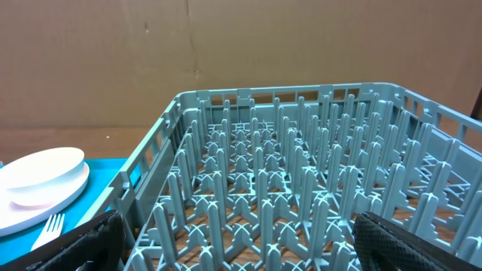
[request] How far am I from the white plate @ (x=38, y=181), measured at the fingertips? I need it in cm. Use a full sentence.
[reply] The gap between the jaw tips and the white plate @ (x=38, y=181) is about 41.3 centimetres.
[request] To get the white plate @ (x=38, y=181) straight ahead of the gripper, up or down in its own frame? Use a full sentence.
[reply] In the gripper's frame, the vertical direction toward the white plate @ (x=38, y=181) is down.
